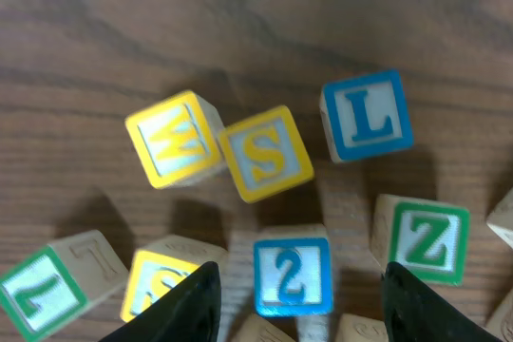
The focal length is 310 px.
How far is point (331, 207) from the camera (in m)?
0.149
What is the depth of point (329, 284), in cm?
11.8
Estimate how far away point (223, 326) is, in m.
0.150
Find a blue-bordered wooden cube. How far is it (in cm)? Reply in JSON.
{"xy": [363, 103], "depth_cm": 11.9}
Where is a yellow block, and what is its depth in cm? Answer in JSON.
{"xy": [261, 142], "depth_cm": 12.0}
